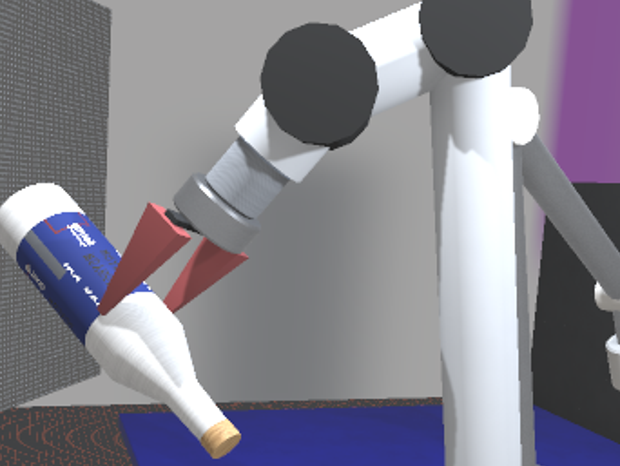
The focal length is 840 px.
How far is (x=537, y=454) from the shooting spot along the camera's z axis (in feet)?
5.193

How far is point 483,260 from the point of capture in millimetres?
716

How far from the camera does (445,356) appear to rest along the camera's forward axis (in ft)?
2.441

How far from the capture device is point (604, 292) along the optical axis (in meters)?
1.063

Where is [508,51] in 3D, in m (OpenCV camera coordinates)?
(0.163, -0.147, 0.694)

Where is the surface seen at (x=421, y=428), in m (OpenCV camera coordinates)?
(0.234, 0.410, 1.727)

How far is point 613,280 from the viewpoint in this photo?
3.333 ft

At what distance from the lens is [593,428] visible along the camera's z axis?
177.0cm

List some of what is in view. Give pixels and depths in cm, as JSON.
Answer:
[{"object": "bottle", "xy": [120, 334], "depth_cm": 72.3}]

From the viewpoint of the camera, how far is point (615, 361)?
1.075 metres

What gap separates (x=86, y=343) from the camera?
74.6cm
